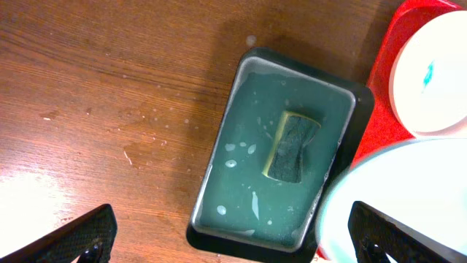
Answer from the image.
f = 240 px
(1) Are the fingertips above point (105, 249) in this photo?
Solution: Yes.
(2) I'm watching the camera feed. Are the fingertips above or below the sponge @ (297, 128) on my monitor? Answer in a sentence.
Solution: The fingertips appear below the sponge @ (297, 128) in the photo.
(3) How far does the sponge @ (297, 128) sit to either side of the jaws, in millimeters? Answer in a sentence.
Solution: Seen from the wrist camera, the sponge @ (297, 128) is offset from the fingertips by 86 millimeters to the right.
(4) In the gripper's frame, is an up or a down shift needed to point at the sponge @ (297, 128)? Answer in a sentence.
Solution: For pointing at the sponge @ (297, 128), the required vertical shift in gripper coordinates is down.
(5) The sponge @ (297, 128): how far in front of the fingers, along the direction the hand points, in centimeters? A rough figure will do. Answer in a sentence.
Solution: Projected onto the approach axis, the distance from the fingertips to the sponge @ (297, 128) comes to 23 centimeters.
